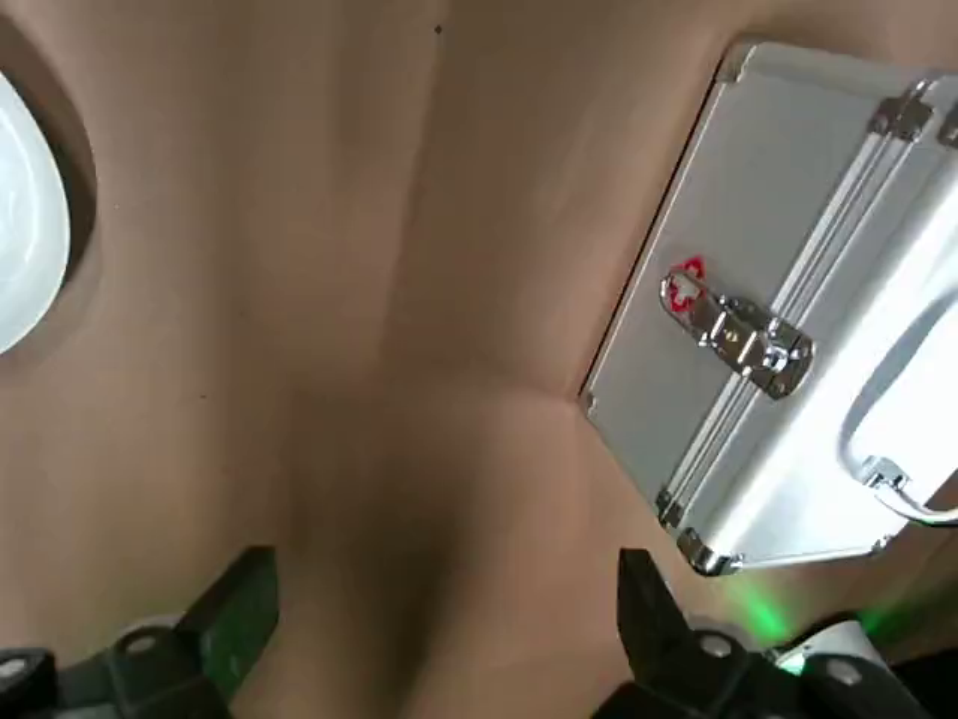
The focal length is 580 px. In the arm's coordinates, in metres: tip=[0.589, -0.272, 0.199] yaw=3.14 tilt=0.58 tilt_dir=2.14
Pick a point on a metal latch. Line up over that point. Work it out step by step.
Metal latch: at (753, 340)
Going straight down, the gripper lands at: (346, 264)
Offset right in the picture: about 0.171 m
Offset up in the picture: about -0.016 m
Picture right, in the arm's axes = (cos(yaw), sin(yaw)) = (cos(3.14), sin(3.14)) = (-1.000, 0.002)
Picture up, in the arm's axes = (-sin(yaw), cos(yaw)) = (-0.002, -1.000)
Move = offset right * picture right + offset up * picture up = 0.171 * (-1.000, 0.002) + (-0.016) * (-0.002, -1.000) = (-0.171, 0.016) m
New position = tip + move = (0.589, -0.272) + (-0.171, 0.016) = (0.418, -0.256) m
Length of the move = sqrt((-0.171)^2 + 0.016^2) = 0.172 m
Lined up before moving (within 0.02 m)? 0.172 >= 0.02, so no
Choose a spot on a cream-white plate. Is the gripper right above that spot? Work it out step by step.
Cream-white plate: at (35, 216)
Going straight down, the gripper lands at: (346, 264)
Offset right in the picture: about -0.126 m
Offset up in the picture: about 0.047 m
Picture right, in the arm's axes = (cos(yaw), sin(yaw)) = (cos(3.14), sin(3.14)) = (-1.000, 0.002)
Picture up, in the arm's axes = (-sin(yaw), cos(yaw)) = (-0.002, -1.000)
Move = offset right * picture right + offset up * picture up = -0.126 * (-1.000, 0.002) + 0.047 * (-0.002, -1.000) = (0.126, -0.047) m
New position = tip + move = (0.589, -0.272) + (0.126, -0.047) = (0.715, -0.319) m
Length of the move = sqrt(0.126^2 + (-0.047)^2) = 0.134 m
Lined up (within 0.02 m)? 0.134 >= 0.02, so no
